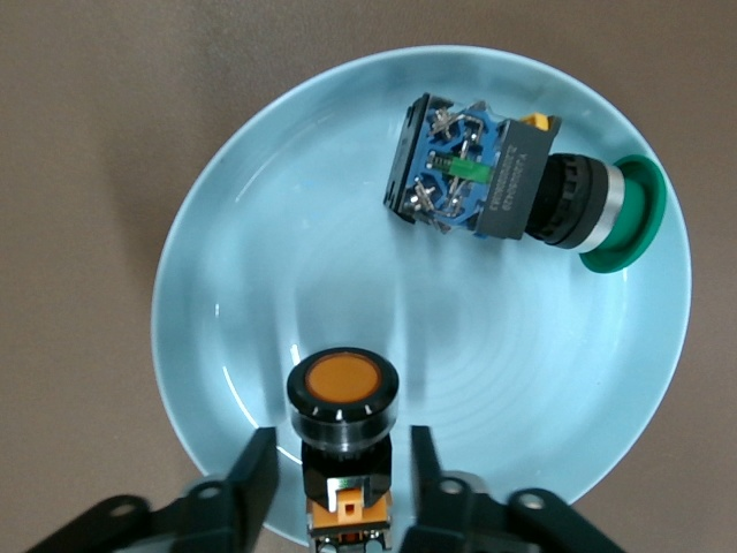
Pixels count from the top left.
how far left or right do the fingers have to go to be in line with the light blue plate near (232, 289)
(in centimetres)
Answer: 3.7 cm left
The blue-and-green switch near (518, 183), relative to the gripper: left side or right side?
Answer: Right
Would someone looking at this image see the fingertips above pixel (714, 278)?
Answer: No
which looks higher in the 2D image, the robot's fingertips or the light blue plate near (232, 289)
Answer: The light blue plate near (232, 289)
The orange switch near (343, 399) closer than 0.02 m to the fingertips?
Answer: No
